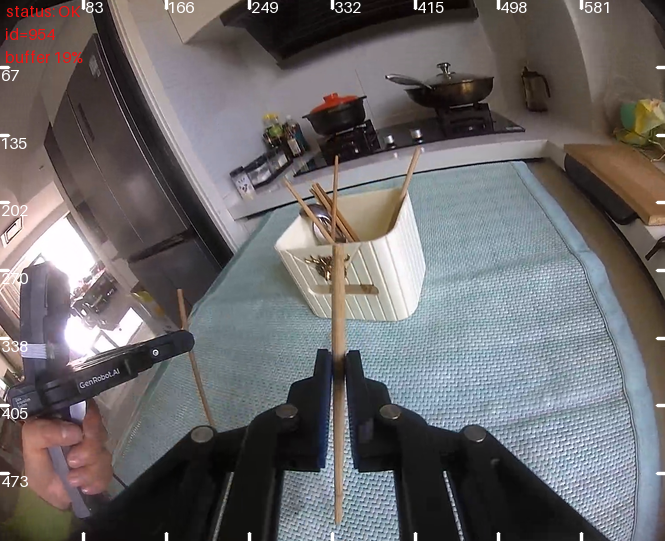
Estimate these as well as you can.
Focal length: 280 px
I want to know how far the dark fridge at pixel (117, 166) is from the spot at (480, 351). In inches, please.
About 53.5 inches apart.
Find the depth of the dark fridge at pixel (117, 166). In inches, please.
About 33.7 inches.
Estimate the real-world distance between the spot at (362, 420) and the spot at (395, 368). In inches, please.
I'd say 8.9 inches.
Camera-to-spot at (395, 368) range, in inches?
Depth: 11.2 inches.
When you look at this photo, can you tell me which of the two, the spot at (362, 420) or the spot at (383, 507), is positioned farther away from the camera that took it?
My answer is the spot at (383, 507).
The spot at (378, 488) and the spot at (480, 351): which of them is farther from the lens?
The spot at (480, 351) sits farther back.
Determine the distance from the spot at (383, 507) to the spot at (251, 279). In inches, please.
Around 19.3 inches.
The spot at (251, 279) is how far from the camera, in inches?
22.4 inches.
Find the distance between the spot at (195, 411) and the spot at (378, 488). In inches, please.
It's about 11.4 inches.
